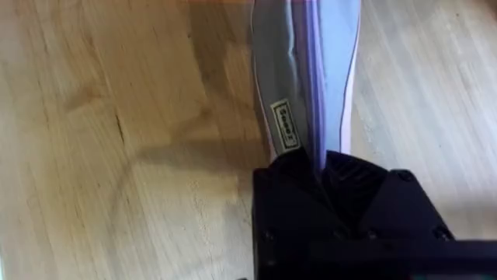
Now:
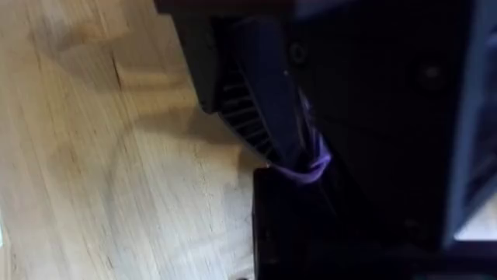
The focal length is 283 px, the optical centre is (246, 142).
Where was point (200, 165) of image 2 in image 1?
[201, 214]
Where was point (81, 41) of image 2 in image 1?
[87, 101]
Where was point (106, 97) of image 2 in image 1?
[109, 152]
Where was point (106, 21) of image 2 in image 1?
[111, 82]
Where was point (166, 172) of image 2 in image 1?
[168, 222]
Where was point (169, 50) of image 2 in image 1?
[169, 105]
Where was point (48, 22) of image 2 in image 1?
[57, 85]
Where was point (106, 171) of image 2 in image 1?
[109, 224]
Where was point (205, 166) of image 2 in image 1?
[205, 215]
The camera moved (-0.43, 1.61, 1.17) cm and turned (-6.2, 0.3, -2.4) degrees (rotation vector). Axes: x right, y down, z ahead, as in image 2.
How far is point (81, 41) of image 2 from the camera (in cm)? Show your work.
In image 1: (87, 101)
Lens distortion: small
With the camera's turn undone = (87, 101) rotated by (6.2, -0.3, 2.4) degrees = (84, 62)
Shift in y = 62 − 41 = 21 px
Pixels from centre = 62 − 142 = -80 px
Depth = (focal length × move down − pixels from centre × move ahead) / shift = (283 × 1.61 − (-80) × 1.17) / 21 = (455.63 − (-93.6)) / 21 = 549.23 / 21 = 26.2 cm
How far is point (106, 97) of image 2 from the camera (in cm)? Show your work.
In image 1: (109, 152)
Lens distortion: small
With the camera's turn undone = (109, 152) rotated by (6.2, -0.3, 2.4) degrees = (107, 116)
Shift in y = 116 − 97 = 19 px
Pixels from centre = 116 − 142 = -26 px
Depth = (focal length × move down − pixels from centre × move ahead) / shift = (283 × 1.61 − (-26) × 1.17) / 19 = (455.63 − (-30.42)) / 19 = 486.05 / 19 = 25.6 cm
